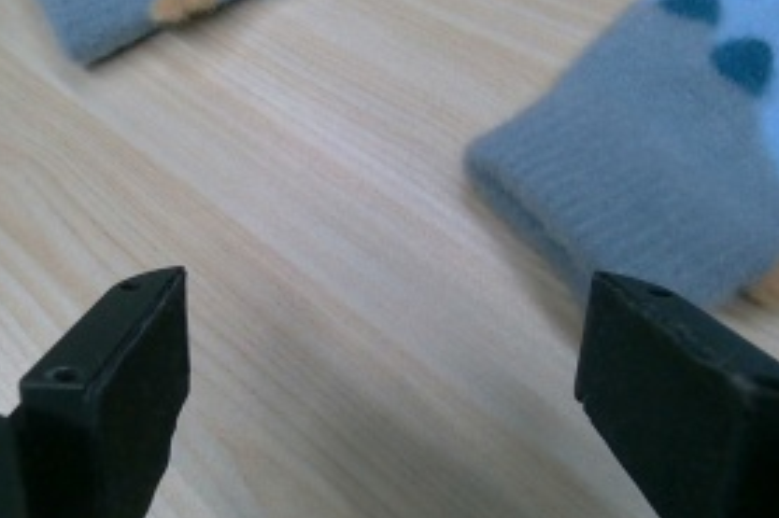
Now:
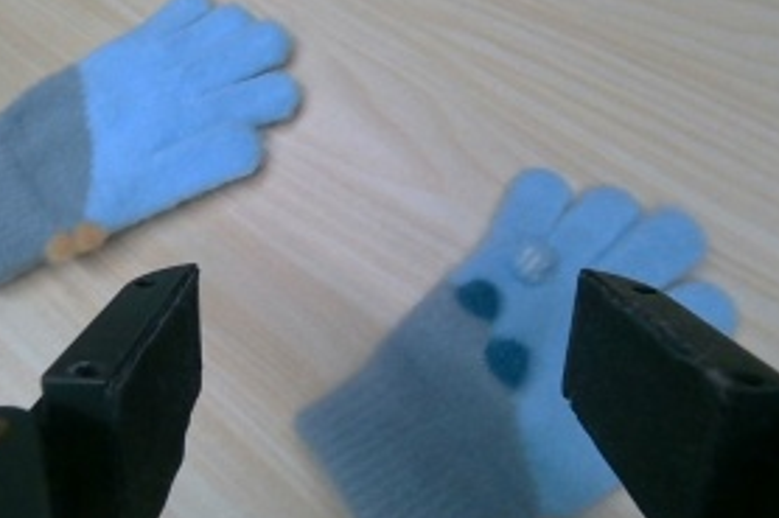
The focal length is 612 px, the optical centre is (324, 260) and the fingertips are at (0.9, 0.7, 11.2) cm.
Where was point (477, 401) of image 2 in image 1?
[705, 117]
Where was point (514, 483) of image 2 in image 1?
[771, 200]
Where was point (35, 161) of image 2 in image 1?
out of view
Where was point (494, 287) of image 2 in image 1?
out of view
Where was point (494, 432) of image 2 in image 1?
[733, 148]
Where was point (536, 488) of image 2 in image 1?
out of view
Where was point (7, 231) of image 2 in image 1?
out of view
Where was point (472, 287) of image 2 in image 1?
out of view
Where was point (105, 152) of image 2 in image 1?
out of view
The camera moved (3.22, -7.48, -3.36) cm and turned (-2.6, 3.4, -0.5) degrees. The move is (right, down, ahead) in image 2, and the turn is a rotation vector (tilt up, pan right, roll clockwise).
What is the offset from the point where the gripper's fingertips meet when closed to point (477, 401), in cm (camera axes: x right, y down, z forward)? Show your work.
Same point in image 1: (705, 117)
Lens distortion: small
Without the rotation = (705, 117) rotated by (2.6, -3.4, 0.5) degrees = (662, 96)
Shift in y = 96 - 401 = -305 px
Pixels from centre = 96 - 260 = -164 px
Depth = (focal length * move down - pixels from centre * move ahead) / shift = (612 * (-7.48) - (-164) * (-3.36)) / (-305) = (-4577.76 - 551.04) / (-305) = -5128.8 / (-305) = 16.8 cm
Right of the camera = (x - centre x) * depth / focal length = (477 - 324) * 16.8 / 612 = 4.2 cm
Down from the camera = (y - centre y) * depth / focal length = (401 - 260) * 16.8 / 612 = 3.9 cm
Offset = (right, down, depth) - fingertips = (4.2, 3.9, 16.8) - (0.9, 0.7, 11.2) = (3.3, 3.2, 5.6) cm
If I closed now, would that point be between the fingertips? no
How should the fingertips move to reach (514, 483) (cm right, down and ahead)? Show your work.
Same point in image 1: (771, 200)
Lens distortion: small
Without the rotation = (771, 200) rotated by (2.6, -3.4, 0.5) degrees = (720, 178)
Shift in y = 178 - 483 = -305 px
Pixels from centre = 178 - 260 = -82 px
Depth = (focal length * move down - pixels from centre * move ahead) / shift = (612 * (-7.48) - (-82) * (-3.36)) / (-305) = (-4577.76 - 275.52) / (-305) = -4853.28 / (-305) = 15.9 cm
Right of the camera = (x - centre x) * depth / focal length = (514 - 324) * 15.9 / 612 = 4.9 cm
Down from the camera = (y - centre y) * depth / focal length = (483 - 260) * 15.9 / 612 = 5.8 cm
Offset = (right, down, depth) - fingertips = (4.9, 5.8, 15.9) - (0.9, 0.7, 11.2) = (4.0, 5.1, 4.7) cm
If I closed now, would that point be between the fingertips? no
